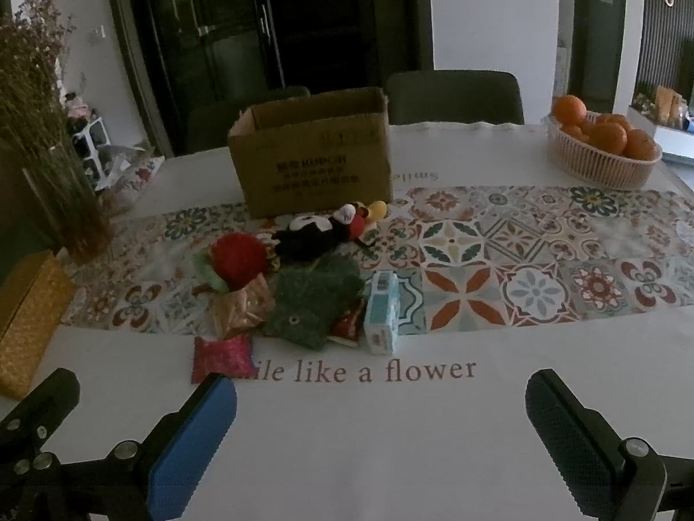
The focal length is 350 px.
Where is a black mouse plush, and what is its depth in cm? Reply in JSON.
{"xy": [310, 238], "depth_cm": 42.8}
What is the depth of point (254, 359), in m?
0.364
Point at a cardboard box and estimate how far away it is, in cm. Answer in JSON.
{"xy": [313, 153], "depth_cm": 47.5}
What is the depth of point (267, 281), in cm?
44.8
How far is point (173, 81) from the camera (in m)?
1.479
